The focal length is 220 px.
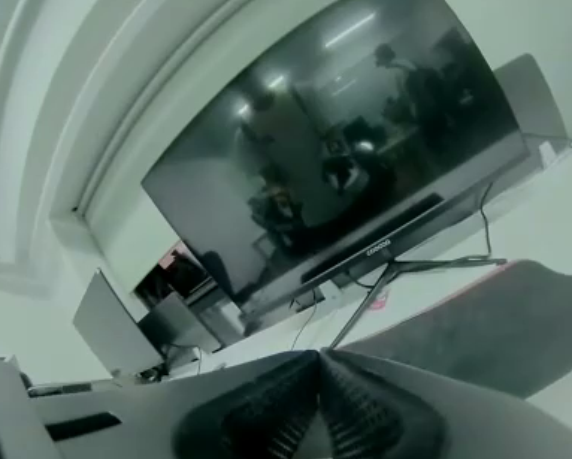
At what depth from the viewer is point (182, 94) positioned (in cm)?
82.8

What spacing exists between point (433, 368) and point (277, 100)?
0.422 metres

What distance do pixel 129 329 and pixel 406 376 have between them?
89.2 cm

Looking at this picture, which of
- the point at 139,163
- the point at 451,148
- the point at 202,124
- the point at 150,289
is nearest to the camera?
the point at 451,148

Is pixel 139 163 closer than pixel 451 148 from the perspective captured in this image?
No

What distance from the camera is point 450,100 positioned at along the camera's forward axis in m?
0.258

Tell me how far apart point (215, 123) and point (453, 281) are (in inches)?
18.33

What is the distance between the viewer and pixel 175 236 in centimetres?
100.7

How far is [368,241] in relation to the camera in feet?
1.164

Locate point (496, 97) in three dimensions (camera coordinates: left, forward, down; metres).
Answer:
(-0.311, 0.232, -0.208)

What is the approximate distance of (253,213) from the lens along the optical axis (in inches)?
15.35

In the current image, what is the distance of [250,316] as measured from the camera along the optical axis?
46.5 cm

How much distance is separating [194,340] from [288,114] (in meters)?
0.761

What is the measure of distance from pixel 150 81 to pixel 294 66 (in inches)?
34.91

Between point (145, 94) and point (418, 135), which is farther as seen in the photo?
point (145, 94)

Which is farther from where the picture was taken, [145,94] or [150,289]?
[150,289]

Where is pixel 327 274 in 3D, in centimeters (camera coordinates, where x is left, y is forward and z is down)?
(-7.3, 39.1, 7.9)

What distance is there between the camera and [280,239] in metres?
0.393

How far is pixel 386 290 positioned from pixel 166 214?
46.3 cm

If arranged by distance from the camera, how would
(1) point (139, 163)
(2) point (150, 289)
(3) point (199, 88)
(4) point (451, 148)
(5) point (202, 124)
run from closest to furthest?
(4) point (451, 148), (5) point (202, 124), (3) point (199, 88), (1) point (139, 163), (2) point (150, 289)

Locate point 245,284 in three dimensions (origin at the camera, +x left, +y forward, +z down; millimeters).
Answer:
(80, 440, 108)

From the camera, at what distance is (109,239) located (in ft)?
3.866

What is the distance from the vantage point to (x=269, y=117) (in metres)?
0.336
